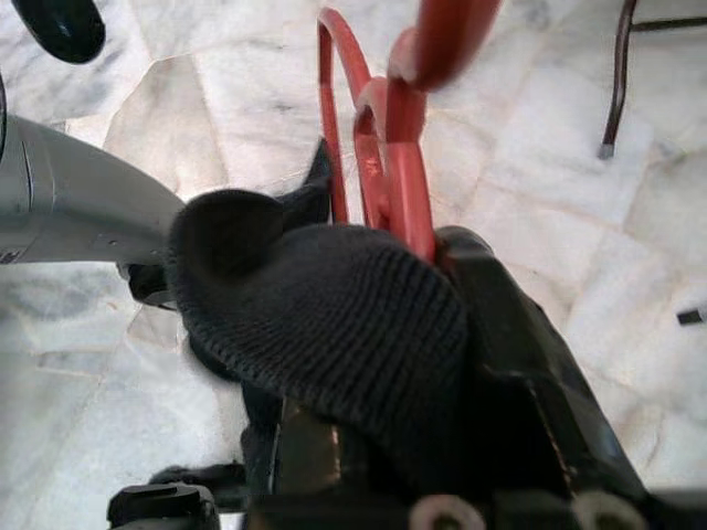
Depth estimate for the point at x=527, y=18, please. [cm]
About 100.1 cm from the camera.
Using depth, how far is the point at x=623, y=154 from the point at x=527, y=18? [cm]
approx 38.0 cm
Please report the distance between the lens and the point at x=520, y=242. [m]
Close to 0.847 m.
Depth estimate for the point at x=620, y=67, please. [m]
Looks like 0.825 m.
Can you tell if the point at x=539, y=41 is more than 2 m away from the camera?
No.
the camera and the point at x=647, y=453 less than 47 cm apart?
No.
